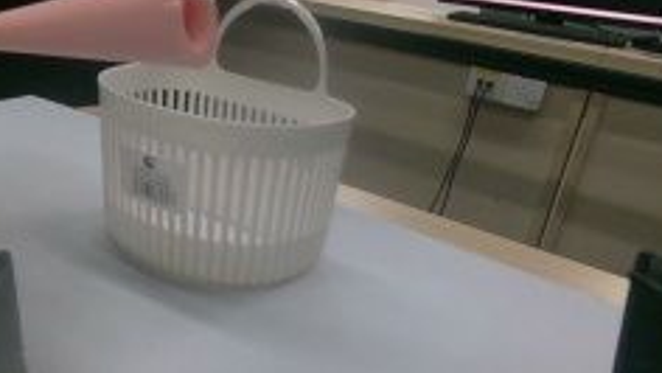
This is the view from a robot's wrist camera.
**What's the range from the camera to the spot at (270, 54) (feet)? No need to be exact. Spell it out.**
Six feet

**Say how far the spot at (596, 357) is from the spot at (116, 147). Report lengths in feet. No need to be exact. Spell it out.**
One foot

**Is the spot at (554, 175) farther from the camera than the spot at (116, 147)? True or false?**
True

